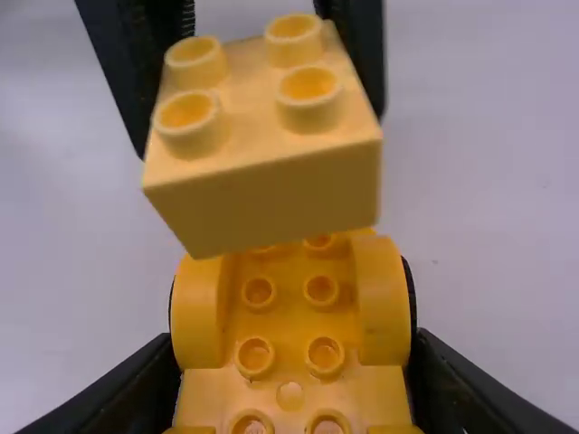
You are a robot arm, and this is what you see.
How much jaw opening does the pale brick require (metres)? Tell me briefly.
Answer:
Width-wise, the pale brick comes in at 0.031 meters.
